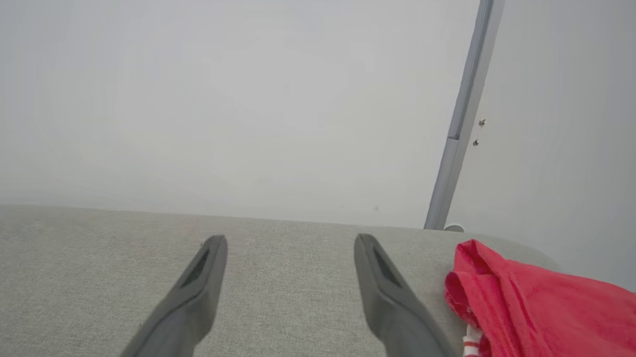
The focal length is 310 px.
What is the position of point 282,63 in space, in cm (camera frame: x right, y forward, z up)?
(-5.8, 51.6, 18.8)

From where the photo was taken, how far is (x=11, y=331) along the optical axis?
0.22 meters

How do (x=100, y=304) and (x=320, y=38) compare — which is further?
(x=320, y=38)

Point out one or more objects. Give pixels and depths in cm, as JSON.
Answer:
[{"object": "garment", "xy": [551, 335], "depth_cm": 23.8}]

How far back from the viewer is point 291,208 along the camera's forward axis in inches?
24.37

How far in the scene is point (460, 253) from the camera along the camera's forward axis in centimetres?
33.8

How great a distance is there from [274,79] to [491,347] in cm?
45.5

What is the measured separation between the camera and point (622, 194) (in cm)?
66.3

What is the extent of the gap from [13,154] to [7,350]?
1.631 ft

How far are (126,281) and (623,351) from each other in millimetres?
421

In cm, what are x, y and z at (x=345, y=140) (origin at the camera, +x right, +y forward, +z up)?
(4.9, 58.0, 6.8)

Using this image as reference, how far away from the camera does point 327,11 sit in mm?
491

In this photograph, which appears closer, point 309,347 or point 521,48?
point 309,347

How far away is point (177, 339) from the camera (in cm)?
6.8

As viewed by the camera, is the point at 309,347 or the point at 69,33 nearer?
the point at 309,347

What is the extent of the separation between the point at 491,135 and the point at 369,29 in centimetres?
29.6

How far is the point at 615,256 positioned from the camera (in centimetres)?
71.8

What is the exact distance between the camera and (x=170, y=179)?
573 mm
